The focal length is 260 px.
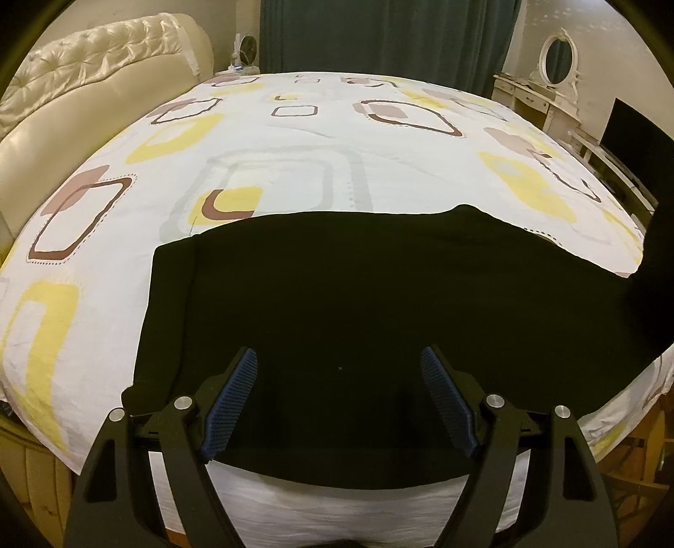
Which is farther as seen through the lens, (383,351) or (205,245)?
(205,245)

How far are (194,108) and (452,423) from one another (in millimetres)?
955

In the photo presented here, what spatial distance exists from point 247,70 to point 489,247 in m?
2.06

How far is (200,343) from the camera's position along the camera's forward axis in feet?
0.48

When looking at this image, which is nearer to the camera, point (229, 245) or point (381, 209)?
point (229, 245)

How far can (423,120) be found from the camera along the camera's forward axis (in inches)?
20.63

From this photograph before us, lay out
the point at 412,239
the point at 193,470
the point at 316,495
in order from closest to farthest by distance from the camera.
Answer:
the point at 193,470 < the point at 316,495 < the point at 412,239

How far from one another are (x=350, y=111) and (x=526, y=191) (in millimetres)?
425

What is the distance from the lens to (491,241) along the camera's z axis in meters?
0.22

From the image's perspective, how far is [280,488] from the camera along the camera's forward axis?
113mm

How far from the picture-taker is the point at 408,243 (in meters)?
0.20

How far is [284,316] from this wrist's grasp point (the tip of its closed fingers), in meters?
0.05

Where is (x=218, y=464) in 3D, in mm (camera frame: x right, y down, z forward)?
(-74, 112, 117)

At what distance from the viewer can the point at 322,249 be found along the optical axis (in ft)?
0.63

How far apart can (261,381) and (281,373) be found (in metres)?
0.01

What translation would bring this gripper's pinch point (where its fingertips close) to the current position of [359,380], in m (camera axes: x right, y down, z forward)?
(0.011, 0.020, 0.005)

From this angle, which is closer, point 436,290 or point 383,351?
point 383,351

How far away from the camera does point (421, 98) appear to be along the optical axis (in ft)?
2.38

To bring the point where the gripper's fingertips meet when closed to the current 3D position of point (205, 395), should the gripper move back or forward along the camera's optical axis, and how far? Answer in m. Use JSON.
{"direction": "back", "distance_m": 0.060}

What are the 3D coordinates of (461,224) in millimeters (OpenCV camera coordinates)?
(117, -54, 224)

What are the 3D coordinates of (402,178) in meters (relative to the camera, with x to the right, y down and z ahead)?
(0.083, -0.137, 0.319)

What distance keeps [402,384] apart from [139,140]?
78.8 cm

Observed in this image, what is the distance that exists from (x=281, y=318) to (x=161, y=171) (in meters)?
0.38

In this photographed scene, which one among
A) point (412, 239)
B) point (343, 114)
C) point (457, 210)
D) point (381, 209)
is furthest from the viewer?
point (343, 114)

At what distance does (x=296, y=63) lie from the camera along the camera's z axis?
6.510 feet

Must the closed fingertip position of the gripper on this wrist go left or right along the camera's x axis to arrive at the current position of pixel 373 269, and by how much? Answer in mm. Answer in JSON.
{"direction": "right", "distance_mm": 25}

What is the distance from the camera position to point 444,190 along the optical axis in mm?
312
